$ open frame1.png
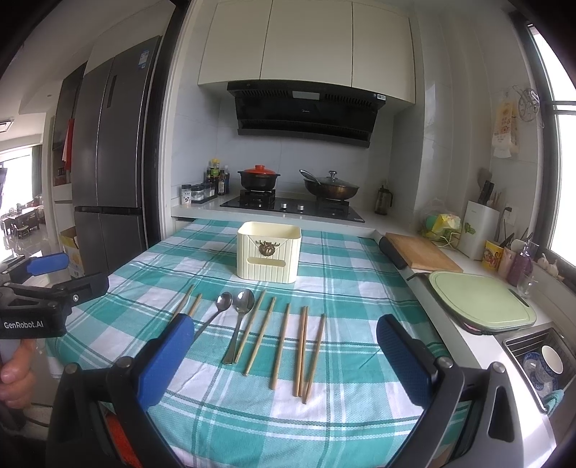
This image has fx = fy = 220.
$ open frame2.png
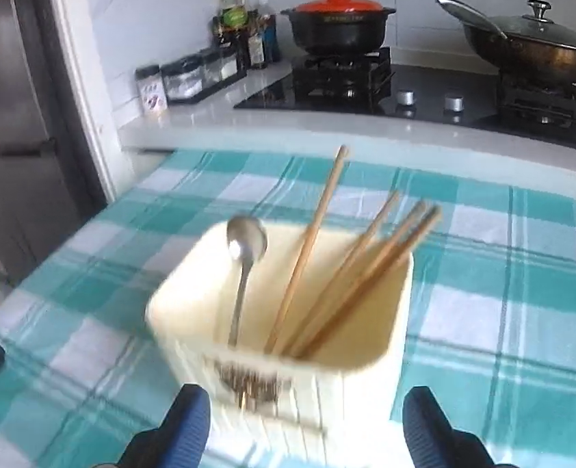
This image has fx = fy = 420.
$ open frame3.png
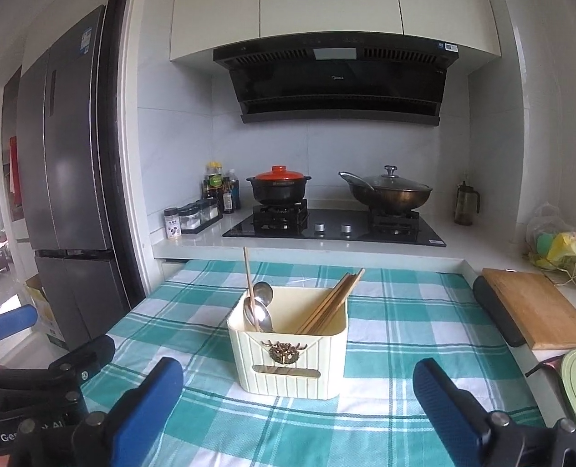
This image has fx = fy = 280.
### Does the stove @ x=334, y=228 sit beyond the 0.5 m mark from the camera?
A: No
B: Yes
B: Yes

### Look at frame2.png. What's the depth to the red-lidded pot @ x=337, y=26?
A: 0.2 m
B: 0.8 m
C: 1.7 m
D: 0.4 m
B: 0.8 m

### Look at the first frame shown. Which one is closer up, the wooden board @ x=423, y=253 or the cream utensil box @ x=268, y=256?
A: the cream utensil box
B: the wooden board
A: the cream utensil box

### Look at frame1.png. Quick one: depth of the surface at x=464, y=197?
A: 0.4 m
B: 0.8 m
B: 0.8 m

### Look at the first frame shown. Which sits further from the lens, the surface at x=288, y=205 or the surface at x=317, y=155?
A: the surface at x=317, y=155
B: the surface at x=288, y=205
A: the surface at x=317, y=155

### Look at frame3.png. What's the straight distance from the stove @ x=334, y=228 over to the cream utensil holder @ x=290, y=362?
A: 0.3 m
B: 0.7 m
B: 0.7 m

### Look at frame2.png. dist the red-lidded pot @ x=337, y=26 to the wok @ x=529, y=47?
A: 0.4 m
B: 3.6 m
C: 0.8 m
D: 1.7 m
A: 0.4 m

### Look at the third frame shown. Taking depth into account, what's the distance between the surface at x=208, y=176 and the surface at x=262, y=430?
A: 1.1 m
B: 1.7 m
A: 1.1 m

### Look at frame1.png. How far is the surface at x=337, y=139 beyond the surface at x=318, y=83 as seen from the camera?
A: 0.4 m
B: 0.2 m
A: 0.4 m

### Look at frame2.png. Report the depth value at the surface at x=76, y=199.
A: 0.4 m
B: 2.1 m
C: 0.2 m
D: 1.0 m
D: 1.0 m

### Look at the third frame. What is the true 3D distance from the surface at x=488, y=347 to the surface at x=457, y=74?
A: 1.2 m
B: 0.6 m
A: 1.2 m

